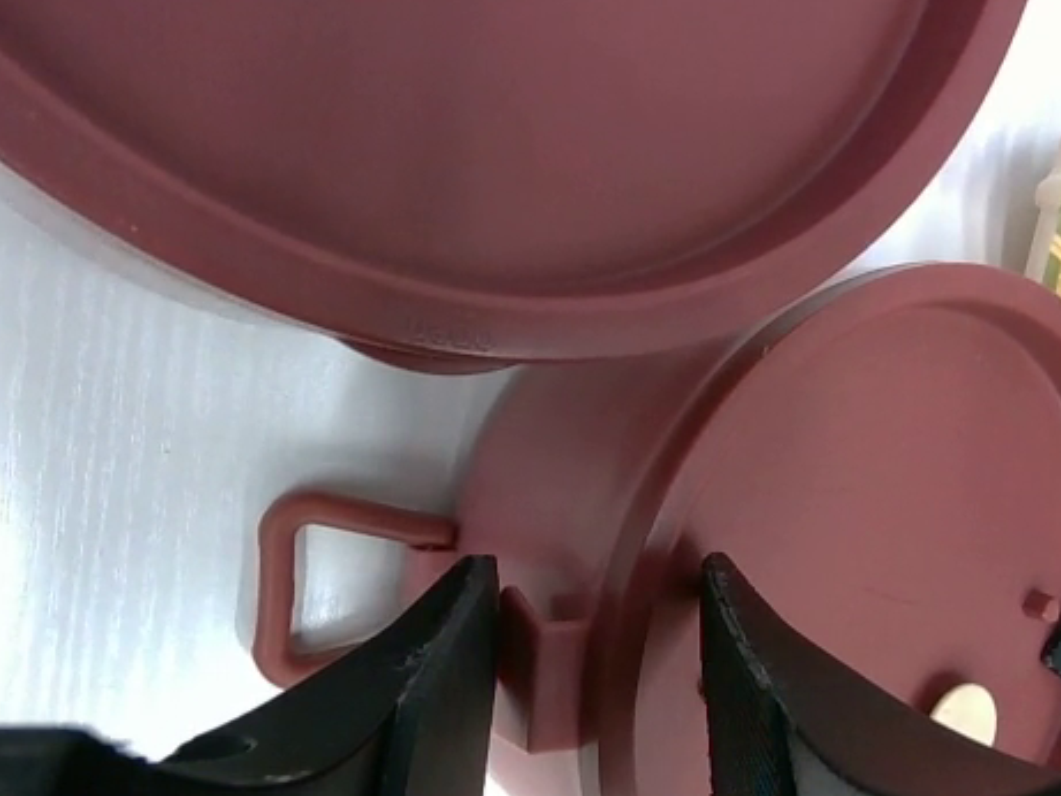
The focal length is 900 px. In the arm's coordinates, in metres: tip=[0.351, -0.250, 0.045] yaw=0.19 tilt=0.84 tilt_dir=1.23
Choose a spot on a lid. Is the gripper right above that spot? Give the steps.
Lid: at (470, 134)
Where the gripper would land: (588, 579)
Gap right in the image ~ -0.034 m
Gap up in the image ~ 0.062 m
Image right, in the arm's axes = (cos(yaw), sin(yaw)) = (cos(0.19), sin(0.19)) = (0.982, 0.189)
Image up, in the arm's axes = (-sin(yaw), cos(yaw)) = (-0.189, 0.982)
Move = gap right * image right + gap up * image up = -0.034 * (0.982, 0.189) + 0.062 * (-0.189, 0.982) = (-0.045, 0.054) m
Target = tip + move = (0.351, -0.250) + (-0.045, 0.054) = (0.306, -0.196) m
Length of the move = sqrt((-0.045)**2 + 0.054**2) = 0.070 m
Lined up (within 0.02 m)? 0.070 >= 0.02, so no
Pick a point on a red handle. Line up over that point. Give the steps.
Red handle: at (281, 663)
Where the gripper would land: (588, 579)
Gap right in the image ~ -0.044 m
Gap up in the image ~ -0.019 m
Image right, in the arm's axes = (cos(yaw), sin(yaw)) = (cos(0.19), sin(0.19)) = (0.982, 0.189)
Image up, in the arm's axes = (-sin(yaw), cos(yaw)) = (-0.189, 0.982)
Move = gap right * image right + gap up * image up = -0.044 * (0.982, 0.189) + (-0.019) * (-0.189, 0.982) = (-0.040, -0.027) m
Target = tip + move = (0.351, -0.250) + (-0.040, -0.027) = (0.311, -0.277) m
Length of the move = sqrt((-0.040)**2 + (-0.027)**2) = 0.048 m
Lined up before moving (within 0.02 m)? 0.048 >= 0.02, so no
